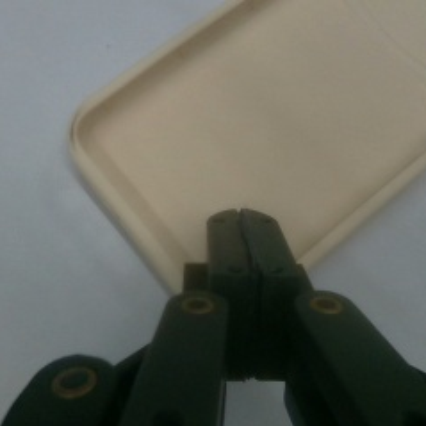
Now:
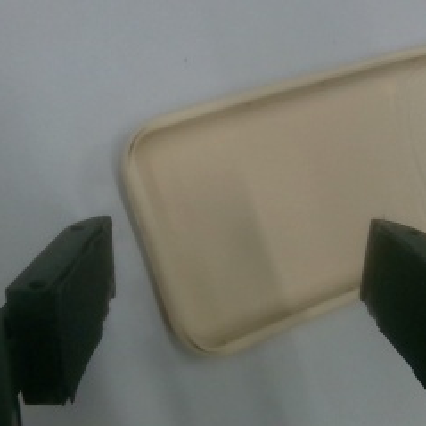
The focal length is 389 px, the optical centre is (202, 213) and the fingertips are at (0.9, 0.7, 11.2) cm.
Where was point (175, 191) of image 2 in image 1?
[140, 165]
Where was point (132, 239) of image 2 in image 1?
[113, 230]
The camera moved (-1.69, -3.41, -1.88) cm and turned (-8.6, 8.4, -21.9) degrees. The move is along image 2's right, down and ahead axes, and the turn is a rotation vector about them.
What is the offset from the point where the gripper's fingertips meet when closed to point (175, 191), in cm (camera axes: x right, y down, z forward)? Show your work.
Match in image 1: (140, 165)
Lens distortion: small
Corrected for the turn = (140, 165) rotated by (8.6, -8.4, 21.9) degrees = (114, 70)
Disparity in y = 70 − 191 = -121 px
Pixels from centre = 70 − 213 = -143 px
Depth = (focal length × move down − pixels from centre × move ahead) ÷ disparity = (389 × (-3.41) − (-143) × (-1.88)) ÷ (-121) = (-1326.49 − 268.84) ÷ (-121) = -1595.33 ÷ (-121) = 13.2 cm
Right of the camera = (x − centre x) × depth ÷ focal length = (175 − 202) × 13.2 ÷ 389 = -0.9 cm
Down from the camera = (y − centre y) × depth ÷ focal length = (191 − 213) × 13.2 ÷ 389 = -0.7 cm
From the fingertips = (right, down, depth) − fingertips = (-0.9, -0.7, 13.2) − (0.9, 0.7, 11.2) = (-1.8, -1.4, 2.0) cm
Between the fingers? no
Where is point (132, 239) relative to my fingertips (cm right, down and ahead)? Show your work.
Match in image 1: (113, 230)
Lens distortion: small
Corrected for the turn = (113, 230) rotated by (8.6, -8.4, 21.9) degrees = (62, 124)
Disparity in y = 124 − 239 = -115 px
Pixels from centre = 124 − 213 = -89 px
Depth = (focal length × move down − pixels from centre × move ahead) ÷ disparity = (389 × (-3.41) − (-89) × (-1.88)) ÷ (-115) = (-1326.49 − 167.32) ÷ (-115) = -1493.81 ÷ (-115) = 13.0 cm
Right of the camera = (x − centre x) × depth ÷ focal length = (132 − 202) × 13.0 ÷ 389 = -2.3 cm
Down from the camera = (y − centre y) × depth ÷ focal length = (239 − 213) × 13.0 ÷ 389 = 0.9 cm
From the fingertips = (right, down, depth) − fingertips = (-2.3, 0.9, 13.0) − (0.9, 0.7, 11.2) = (-3.2, 0.2, 1.8) cm
Between the fingers? no
